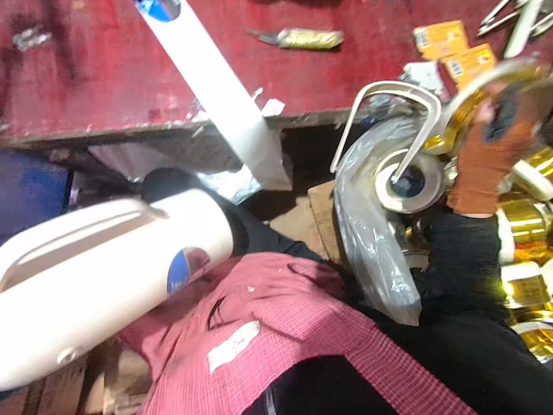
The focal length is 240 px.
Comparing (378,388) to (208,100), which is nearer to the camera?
(378,388)

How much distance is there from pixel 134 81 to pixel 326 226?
61.0cm

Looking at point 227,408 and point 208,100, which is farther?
point 208,100

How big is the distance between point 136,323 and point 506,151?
1.958 feet

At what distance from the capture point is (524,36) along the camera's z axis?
0.402m

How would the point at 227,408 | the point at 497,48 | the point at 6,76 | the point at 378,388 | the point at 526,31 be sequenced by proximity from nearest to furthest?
1. the point at 378,388
2. the point at 227,408
3. the point at 6,76
4. the point at 526,31
5. the point at 497,48

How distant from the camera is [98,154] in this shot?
1.586ft

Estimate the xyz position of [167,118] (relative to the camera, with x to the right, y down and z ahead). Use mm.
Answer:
(-176, -145, 385)

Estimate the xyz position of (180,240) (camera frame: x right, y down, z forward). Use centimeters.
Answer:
(-12.6, 4.3, 31.3)

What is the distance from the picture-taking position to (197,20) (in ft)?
1.332

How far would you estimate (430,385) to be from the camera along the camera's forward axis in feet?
0.527

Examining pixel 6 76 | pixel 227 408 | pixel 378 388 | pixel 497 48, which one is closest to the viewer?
pixel 378 388

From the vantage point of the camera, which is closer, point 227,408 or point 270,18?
point 227,408

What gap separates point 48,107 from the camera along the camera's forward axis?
367 millimetres

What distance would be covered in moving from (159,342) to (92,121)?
379mm

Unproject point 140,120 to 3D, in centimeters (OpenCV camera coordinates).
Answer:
(-21.6, -13.8, 37.7)

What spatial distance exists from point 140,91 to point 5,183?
2.559 feet

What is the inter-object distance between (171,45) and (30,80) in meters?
0.218

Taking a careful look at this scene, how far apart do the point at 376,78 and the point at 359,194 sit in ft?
0.720

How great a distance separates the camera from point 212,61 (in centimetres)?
40.2

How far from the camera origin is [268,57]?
41.1 centimetres

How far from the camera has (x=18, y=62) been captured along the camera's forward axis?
0.368 m

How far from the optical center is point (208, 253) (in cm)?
34.2
